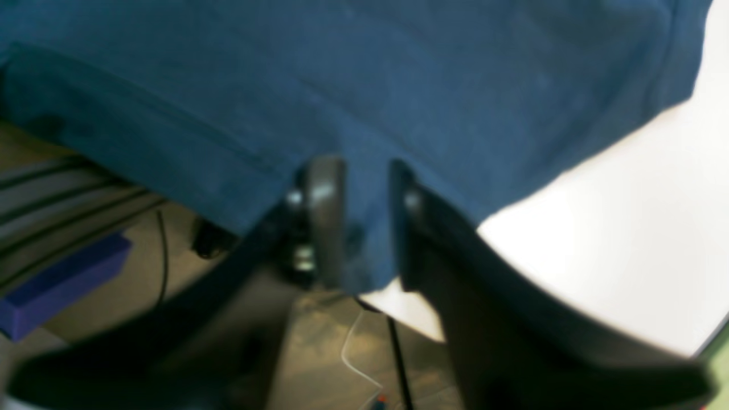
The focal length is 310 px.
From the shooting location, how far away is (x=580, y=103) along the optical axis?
14.3 cm

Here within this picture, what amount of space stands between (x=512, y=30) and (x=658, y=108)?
3.11 inches

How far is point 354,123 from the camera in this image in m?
0.15

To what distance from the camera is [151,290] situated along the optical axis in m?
0.94

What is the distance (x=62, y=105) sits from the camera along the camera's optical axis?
5.40 inches

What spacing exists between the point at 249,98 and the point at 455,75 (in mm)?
96

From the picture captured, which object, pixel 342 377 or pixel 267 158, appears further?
pixel 342 377

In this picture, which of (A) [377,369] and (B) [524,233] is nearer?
(B) [524,233]

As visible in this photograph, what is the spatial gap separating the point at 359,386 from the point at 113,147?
45.31 inches

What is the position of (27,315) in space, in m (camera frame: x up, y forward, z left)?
(-0.082, 0.229, 0.254)

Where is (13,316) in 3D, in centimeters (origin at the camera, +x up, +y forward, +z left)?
(-8.1, 22.1, 25.6)

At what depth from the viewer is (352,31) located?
0.14 m

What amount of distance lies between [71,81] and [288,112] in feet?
0.30

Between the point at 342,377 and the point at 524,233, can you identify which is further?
the point at 342,377

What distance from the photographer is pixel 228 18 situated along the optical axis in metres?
0.13

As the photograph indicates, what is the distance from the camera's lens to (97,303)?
944 millimetres

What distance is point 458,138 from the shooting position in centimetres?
15.2

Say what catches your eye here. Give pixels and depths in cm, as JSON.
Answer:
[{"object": "blue block", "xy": [63, 279], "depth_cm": 25.2}]
